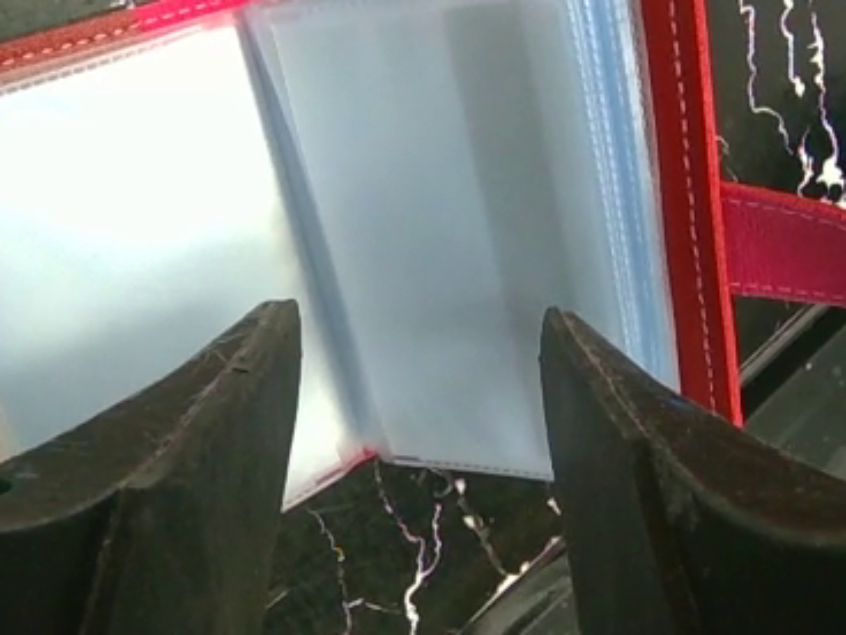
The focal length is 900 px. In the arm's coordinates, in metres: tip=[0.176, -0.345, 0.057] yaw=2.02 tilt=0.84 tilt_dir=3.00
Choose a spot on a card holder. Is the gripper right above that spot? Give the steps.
Card holder: pixel (401, 166)
Going straight down, the gripper lands at: (351, 293)
Offset right in the picture ≈ 0.003 m
Offset up in the picture ≈ 0.025 m
Picture right, in the arm's axes = (cos(yaw), sin(yaw)) = (cos(2.02), sin(2.02)) = (-0.434, 0.901)
Picture up, in the arm's axes = (-sin(yaw), cos(yaw)) = (-0.901, -0.434)
Move = offset right * picture right + offset up * picture up = 0.003 * (-0.434, 0.901) + 0.025 * (-0.901, -0.434) = (-0.024, -0.008) m
New position = tip + move = (0.176, -0.345) + (-0.024, -0.008) = (0.152, -0.353) m
Length of the move = sqrt((-0.024)^2 + (-0.008)^2) = 0.025 m
Lined up (within 0.02 m)? 0.025 >= 0.02, so no
